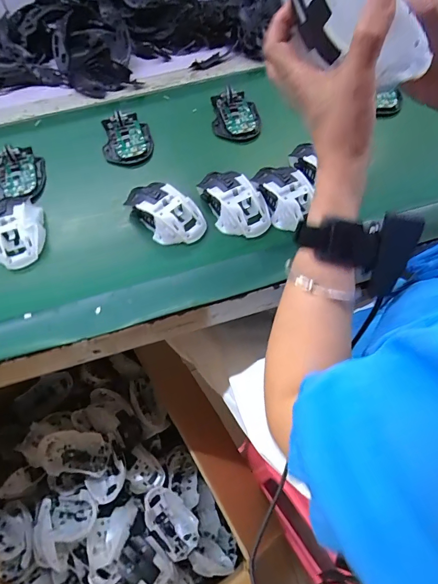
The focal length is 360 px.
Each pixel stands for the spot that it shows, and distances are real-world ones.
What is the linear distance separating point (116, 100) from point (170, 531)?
2.417ft

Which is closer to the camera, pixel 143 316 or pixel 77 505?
pixel 143 316

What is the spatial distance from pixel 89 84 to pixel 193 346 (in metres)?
0.487

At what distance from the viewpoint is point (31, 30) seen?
67.2 cm

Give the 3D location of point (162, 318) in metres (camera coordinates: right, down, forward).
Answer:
(-0.061, 0.029, 0.391)

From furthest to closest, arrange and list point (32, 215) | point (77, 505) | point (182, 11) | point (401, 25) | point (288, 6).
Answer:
point (182, 11)
point (77, 505)
point (32, 215)
point (288, 6)
point (401, 25)

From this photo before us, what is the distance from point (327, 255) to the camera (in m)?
0.280

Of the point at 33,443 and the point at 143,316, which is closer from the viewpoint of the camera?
the point at 143,316

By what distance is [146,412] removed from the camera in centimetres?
74.1

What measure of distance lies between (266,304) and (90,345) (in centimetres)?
20.4

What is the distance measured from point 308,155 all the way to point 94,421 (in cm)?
57.0

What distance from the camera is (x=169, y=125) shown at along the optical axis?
584 millimetres

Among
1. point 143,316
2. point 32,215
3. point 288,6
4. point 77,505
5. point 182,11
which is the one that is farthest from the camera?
point 182,11

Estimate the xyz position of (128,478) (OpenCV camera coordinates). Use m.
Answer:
(-0.159, 0.328, 0.636)

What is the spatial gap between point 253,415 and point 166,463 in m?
0.311

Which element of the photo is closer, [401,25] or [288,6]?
[401,25]

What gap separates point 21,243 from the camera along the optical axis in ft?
1.426

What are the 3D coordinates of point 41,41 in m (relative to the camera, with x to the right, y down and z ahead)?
(-0.332, -0.470, 0.677)

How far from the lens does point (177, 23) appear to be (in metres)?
0.685

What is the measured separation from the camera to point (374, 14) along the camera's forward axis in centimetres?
22.0

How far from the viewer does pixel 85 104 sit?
62.0 cm

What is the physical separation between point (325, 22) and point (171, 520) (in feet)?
2.302

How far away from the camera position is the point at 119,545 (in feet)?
1.871
